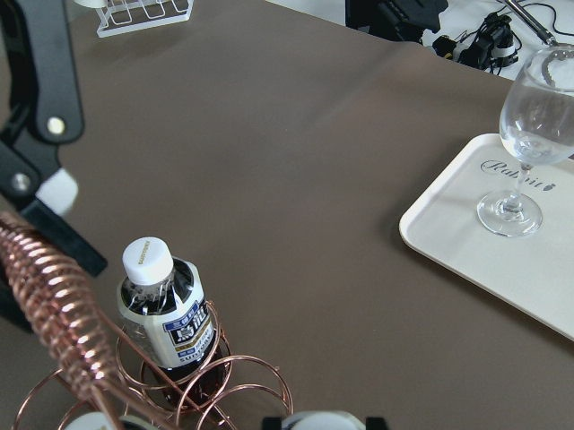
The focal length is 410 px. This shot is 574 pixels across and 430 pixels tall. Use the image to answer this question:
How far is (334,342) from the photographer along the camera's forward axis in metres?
0.430

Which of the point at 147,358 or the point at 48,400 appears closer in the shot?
the point at 147,358

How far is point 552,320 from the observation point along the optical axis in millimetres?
404

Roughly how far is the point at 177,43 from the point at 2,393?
726 millimetres

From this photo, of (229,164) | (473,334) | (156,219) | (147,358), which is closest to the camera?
(147,358)

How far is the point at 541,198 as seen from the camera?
1.619 ft

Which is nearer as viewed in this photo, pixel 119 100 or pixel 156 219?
pixel 156 219

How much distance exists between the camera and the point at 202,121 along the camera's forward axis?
2.320ft

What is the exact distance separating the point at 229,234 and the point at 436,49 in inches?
23.62

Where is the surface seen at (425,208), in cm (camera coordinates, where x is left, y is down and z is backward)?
(-17.0, -0.7, -51.3)

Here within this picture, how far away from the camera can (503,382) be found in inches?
14.94

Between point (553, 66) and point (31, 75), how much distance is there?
38.6 centimetres

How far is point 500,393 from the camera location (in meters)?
0.374

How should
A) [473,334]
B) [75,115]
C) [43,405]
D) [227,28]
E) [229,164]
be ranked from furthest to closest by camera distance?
[227,28]
[229,164]
[43,405]
[473,334]
[75,115]

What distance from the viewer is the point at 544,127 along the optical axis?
35.6cm

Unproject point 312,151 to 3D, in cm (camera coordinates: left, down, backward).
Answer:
(-3.6, -9.2, -61.4)

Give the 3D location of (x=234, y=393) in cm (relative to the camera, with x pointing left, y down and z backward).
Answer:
(5.4, 18.1, -41.5)

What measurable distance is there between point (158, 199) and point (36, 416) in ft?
0.987

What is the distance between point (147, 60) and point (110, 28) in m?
0.212

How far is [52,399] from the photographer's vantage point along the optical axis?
1.456 feet

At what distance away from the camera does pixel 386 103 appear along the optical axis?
2.143 ft

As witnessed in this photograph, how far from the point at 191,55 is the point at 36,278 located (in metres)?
0.817

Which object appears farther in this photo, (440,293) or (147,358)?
(440,293)
